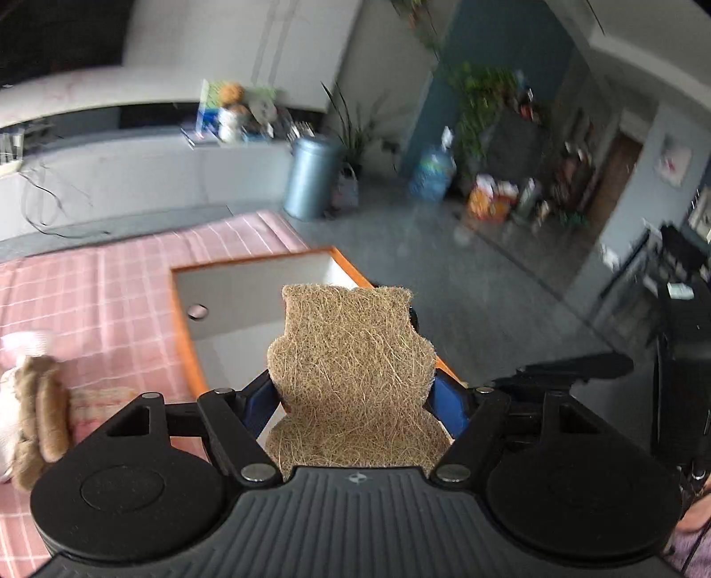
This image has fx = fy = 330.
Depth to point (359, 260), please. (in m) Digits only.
1.49
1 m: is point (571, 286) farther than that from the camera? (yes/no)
Yes
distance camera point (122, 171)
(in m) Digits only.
1.09
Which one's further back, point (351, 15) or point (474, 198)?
point (474, 198)
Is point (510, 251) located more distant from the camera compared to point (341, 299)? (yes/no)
Yes
